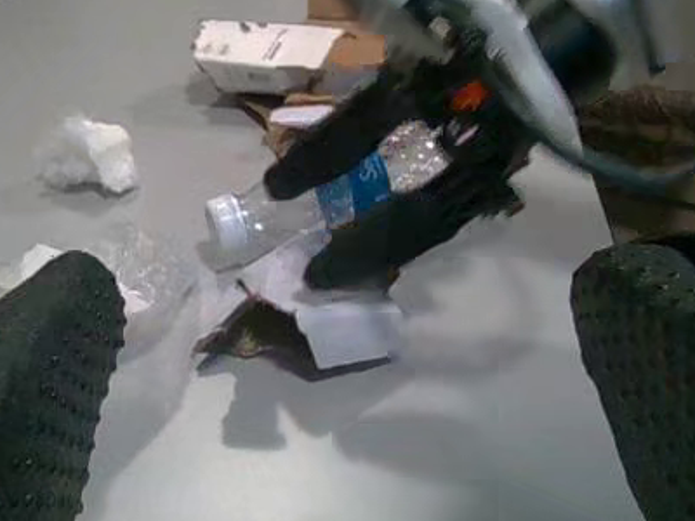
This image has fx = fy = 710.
Prompt: Say the depth of pixel x=341, y=362. (in cm)
Response: 28.7

Prompt: What's the distance from my viewpoint to pixel x=9, y=240? (in cm)
Response: 39.3

Prompt: pixel x=13, y=190 further from lens than pixel x=358, y=329
Response: Yes.

Prompt: Checking: how far is pixel x=633, y=0 from my camera right now? (in cm)
Response: 25.3

Prompt: Depth to pixel x=73, y=134, please. (in cm)
Response: 41.3

Prompt: What's the z-distance of pixel x=204, y=26 from the camera? (in cm)
Response: 53.4

